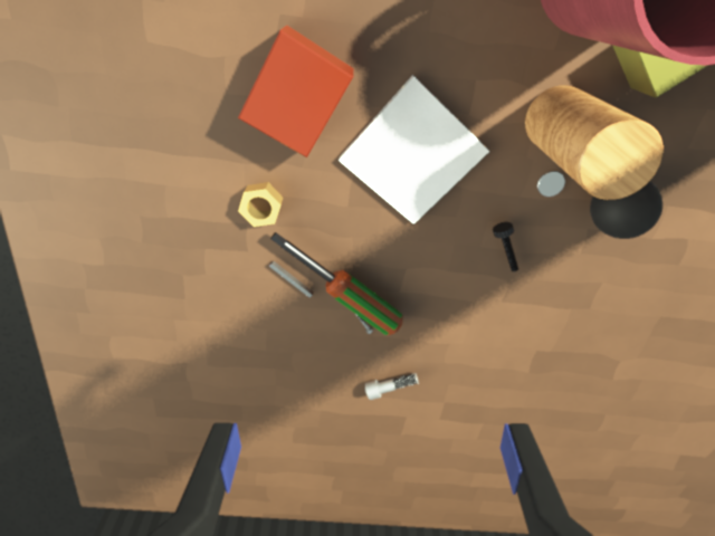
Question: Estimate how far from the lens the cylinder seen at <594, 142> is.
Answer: 237 mm.

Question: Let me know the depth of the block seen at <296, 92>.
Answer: 279 mm.

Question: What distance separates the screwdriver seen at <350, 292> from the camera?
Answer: 361 mm.

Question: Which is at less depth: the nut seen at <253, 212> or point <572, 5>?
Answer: Point <572, 5>.

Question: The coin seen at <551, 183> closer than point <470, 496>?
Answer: Yep.

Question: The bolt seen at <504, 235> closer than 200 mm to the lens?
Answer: Nope.

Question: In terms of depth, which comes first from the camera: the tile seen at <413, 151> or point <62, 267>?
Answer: The tile seen at <413, 151>.

